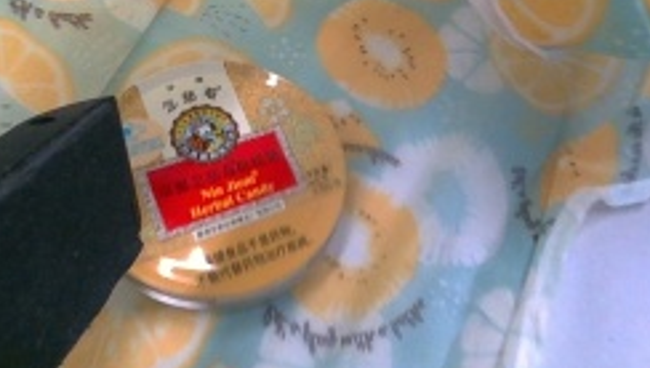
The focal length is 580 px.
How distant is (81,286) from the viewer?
0.257 feet

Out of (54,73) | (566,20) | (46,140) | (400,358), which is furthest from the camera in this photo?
(54,73)

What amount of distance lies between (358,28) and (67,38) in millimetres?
98

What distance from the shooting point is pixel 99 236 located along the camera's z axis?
0.269 feet

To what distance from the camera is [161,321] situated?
0.539 feet

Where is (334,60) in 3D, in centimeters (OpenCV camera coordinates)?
(0.4, -4.4, 20.7)

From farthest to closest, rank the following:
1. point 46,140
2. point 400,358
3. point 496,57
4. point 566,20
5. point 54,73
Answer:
point 496,57 → point 54,73 → point 400,358 → point 566,20 → point 46,140

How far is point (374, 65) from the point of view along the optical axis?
208 mm

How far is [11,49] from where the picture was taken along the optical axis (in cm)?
19.3

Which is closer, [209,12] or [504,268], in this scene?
[504,268]

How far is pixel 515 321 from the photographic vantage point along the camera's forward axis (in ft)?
0.57

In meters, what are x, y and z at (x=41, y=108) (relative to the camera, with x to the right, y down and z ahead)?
(-0.087, -0.024, 0.187)

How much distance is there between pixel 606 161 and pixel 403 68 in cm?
7.8

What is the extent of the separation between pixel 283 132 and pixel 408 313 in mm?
65

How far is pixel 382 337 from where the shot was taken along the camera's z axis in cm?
16.8

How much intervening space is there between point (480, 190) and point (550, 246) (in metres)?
0.03

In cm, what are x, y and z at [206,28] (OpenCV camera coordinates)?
(-4.1, -5.4, 20.5)

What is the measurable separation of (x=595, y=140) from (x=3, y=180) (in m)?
0.18

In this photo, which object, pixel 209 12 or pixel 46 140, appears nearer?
pixel 46 140

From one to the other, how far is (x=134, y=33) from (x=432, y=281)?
0.13m

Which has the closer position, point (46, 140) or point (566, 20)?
point (46, 140)

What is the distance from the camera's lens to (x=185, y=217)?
0.15 metres

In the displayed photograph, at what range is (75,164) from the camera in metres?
0.08
